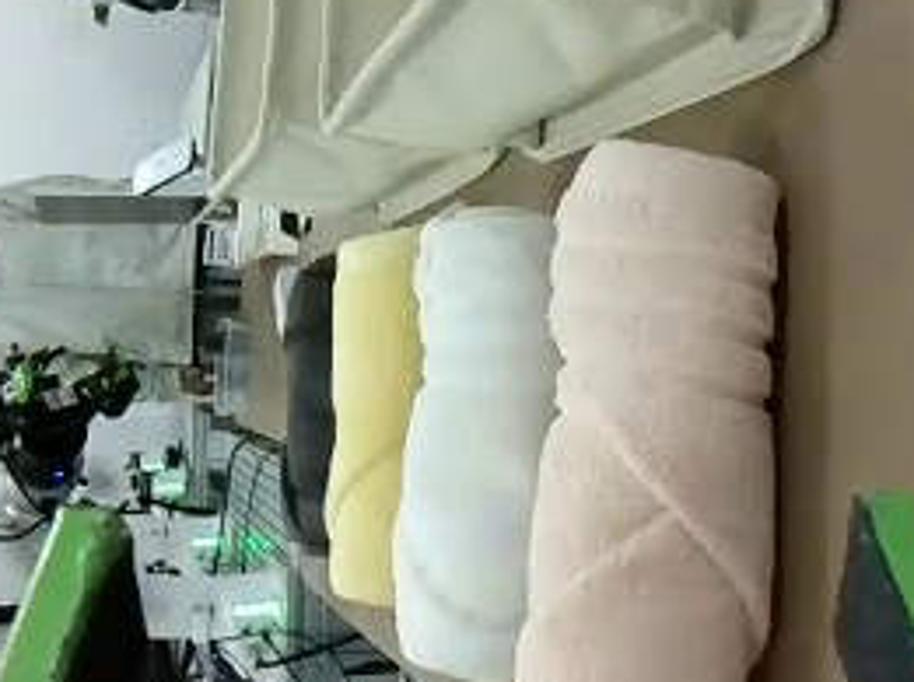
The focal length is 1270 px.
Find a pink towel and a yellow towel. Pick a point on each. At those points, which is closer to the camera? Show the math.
Pink towel: pixel (656, 498), depth ~ 38.8 cm
Yellow towel: pixel (376, 299), depth ~ 71.7 cm
Depths: 38.8 < 71.7
Closer to the camera: pink towel
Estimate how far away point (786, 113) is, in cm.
43.6
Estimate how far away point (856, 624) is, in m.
0.13
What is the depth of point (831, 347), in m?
0.40
